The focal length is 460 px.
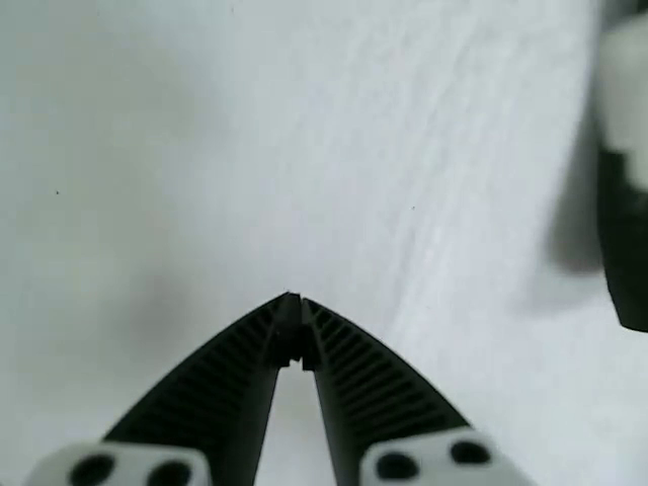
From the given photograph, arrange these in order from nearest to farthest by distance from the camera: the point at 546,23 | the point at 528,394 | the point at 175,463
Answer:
the point at 175,463, the point at 546,23, the point at 528,394

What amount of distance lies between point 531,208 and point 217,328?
0.487 feet

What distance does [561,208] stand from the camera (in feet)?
0.614

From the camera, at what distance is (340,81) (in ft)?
0.603

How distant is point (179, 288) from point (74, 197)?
61 millimetres

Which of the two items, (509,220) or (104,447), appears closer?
(104,447)

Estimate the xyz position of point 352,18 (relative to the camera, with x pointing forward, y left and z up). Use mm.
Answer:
(178, -11, 87)

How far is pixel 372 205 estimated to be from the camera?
0.639ft

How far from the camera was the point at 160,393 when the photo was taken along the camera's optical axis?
0.298 feet

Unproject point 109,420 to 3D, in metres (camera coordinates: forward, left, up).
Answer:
(0.234, 0.109, -0.090)

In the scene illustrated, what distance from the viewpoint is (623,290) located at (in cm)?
16.7

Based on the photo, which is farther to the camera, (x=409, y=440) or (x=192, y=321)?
(x=192, y=321)

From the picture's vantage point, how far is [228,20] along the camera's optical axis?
0.183 meters

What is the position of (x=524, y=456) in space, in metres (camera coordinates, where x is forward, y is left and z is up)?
(0.214, -0.094, -0.099)

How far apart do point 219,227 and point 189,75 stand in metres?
0.064

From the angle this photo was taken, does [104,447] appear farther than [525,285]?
No

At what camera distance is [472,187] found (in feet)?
0.620

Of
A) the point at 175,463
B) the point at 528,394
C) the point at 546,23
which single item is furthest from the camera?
the point at 528,394

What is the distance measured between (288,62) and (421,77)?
0.175ft

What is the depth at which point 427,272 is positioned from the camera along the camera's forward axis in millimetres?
199

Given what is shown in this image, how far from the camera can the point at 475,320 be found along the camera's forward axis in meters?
0.201

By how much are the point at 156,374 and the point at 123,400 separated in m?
0.024

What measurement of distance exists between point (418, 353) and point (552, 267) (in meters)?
0.068
